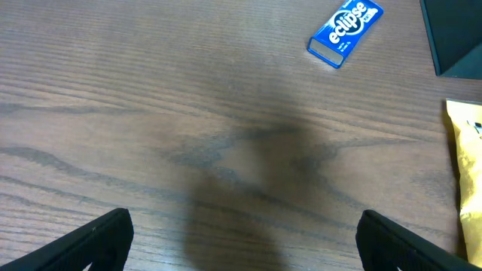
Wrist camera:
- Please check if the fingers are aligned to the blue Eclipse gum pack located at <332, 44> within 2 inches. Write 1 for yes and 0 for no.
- 0
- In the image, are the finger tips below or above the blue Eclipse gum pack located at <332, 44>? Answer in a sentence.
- In the image, the finger tips are below the blue Eclipse gum pack located at <332, 44>.
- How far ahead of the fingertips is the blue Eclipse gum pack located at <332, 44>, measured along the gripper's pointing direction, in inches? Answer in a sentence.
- The approach-axis offset between the TCP and the blue Eclipse gum pack located at <332, 44> is 6.7 inches.
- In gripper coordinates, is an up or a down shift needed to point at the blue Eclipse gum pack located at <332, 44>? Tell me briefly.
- Move up.
